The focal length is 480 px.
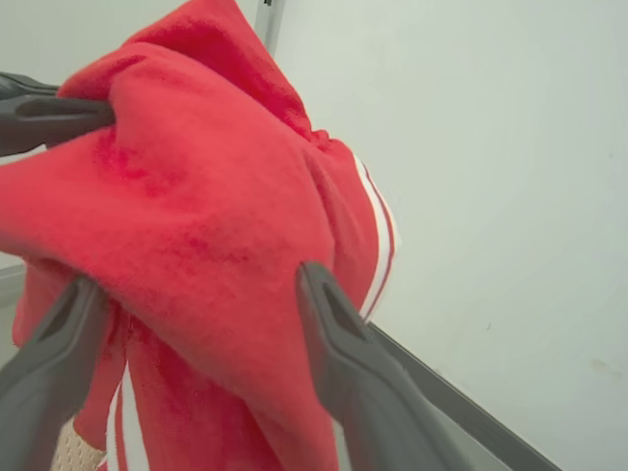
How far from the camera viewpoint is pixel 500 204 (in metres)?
0.632

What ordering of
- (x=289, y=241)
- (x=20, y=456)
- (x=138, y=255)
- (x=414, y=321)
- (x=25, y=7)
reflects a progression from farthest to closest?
1. (x=414, y=321)
2. (x=25, y=7)
3. (x=289, y=241)
4. (x=138, y=255)
5. (x=20, y=456)

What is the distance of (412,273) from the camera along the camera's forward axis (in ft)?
2.417

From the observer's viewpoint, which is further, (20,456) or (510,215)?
(510,215)

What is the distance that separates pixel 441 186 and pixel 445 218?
0.044 meters

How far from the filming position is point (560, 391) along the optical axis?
2.037 feet

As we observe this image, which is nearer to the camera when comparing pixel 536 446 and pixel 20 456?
pixel 20 456

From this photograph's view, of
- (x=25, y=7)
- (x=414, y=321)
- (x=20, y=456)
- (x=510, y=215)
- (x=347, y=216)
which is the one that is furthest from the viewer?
(x=414, y=321)

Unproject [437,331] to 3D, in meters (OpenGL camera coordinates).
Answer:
(0.179, -0.143, -0.725)

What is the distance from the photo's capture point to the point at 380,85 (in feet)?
2.342

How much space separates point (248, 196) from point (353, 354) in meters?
0.055

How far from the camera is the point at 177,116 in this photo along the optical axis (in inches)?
5.02

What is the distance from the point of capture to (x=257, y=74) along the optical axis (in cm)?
16.4

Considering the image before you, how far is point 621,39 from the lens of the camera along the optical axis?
1.713ft

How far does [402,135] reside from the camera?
70.8 cm

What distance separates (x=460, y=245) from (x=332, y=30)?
377 millimetres

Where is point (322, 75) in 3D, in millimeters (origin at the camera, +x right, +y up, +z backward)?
(11, 256, -782)

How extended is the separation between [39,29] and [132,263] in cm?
57.1

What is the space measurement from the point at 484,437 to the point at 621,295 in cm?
27.7

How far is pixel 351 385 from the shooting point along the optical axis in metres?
0.080

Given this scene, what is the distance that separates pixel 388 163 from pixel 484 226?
16.5cm

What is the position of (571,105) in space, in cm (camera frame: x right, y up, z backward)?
(27.2, 13.9, -56.3)
